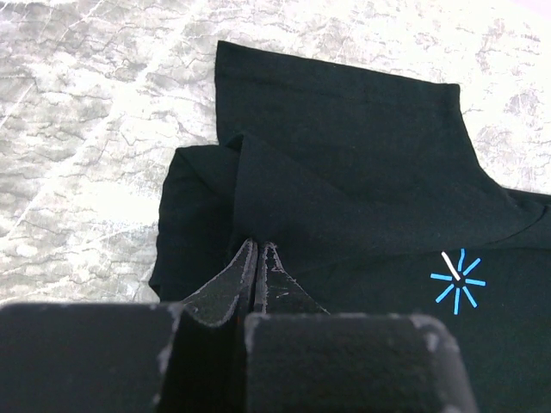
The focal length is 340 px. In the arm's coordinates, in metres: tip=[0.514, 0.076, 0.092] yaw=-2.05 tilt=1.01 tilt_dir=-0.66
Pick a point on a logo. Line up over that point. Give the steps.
Logo: at (460, 284)
Going straight down, the gripper lands at: (234, 247)
Offset right in the picture ≈ 0.178 m
Offset up in the picture ≈ -0.027 m
Picture right, in the arm's axes = (cos(yaw), sin(yaw)) = (cos(-2.05), sin(-2.05)) = (-0.461, -0.887)
Picture up, in the arm's axes = (-sin(yaw), cos(yaw)) = (0.887, -0.461)
Move = offset right · picture right + offset up · picture up = 0.178 · (-0.461, -0.887) + (-0.027) · (0.887, -0.461) = (-0.106, -0.145) m
Goal = tip + move = (0.514, 0.076) + (-0.106, -0.145) = (0.408, -0.069) m
Distance to move = √((-0.106)² + (-0.145)²) = 0.180 m
Lined up already (within 0.02 m)? 0.180 ≥ 0.02, so no
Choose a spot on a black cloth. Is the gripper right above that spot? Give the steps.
Black cloth: at (345, 165)
Going straight down, the gripper lands at: (234, 247)
Offset right in the picture ≈ 0.078 m
Offset up in the picture ≈ 0.058 m
Picture right, in the arm's axes = (cos(yaw), sin(yaw)) = (cos(-2.05), sin(-2.05)) = (-0.461, -0.887)
Picture up, in the arm's axes = (-sin(yaw), cos(yaw)) = (0.887, -0.461)
Move = offset right · picture right + offset up · picture up = 0.078 · (-0.461, -0.887) + 0.058 · (0.887, -0.461) = (0.015, -0.096) m
Goal = tip + move = (0.514, 0.076) + (0.015, -0.096) = (0.529, -0.020) m
Distance to move = √(0.015² + (-0.096)²) = 0.097 m
Lined up (within 0.02 m)? 0.097 ≥ 0.02, so no
